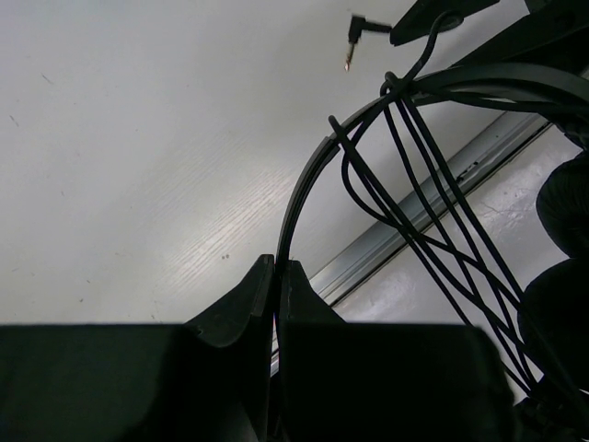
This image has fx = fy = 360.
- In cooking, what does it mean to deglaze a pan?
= It means adding liquid to a hot pan to loosen the browned bits stuck to the bottom.
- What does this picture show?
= A black gripper is holding the curved band of a pair of black headphones with a looped cable, above a pale surface with a metal strip.
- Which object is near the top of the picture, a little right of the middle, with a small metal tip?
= It is a black angled audio plug.
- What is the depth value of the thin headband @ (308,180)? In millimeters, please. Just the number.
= 122
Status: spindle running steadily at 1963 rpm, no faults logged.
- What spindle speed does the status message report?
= 1963 rpm
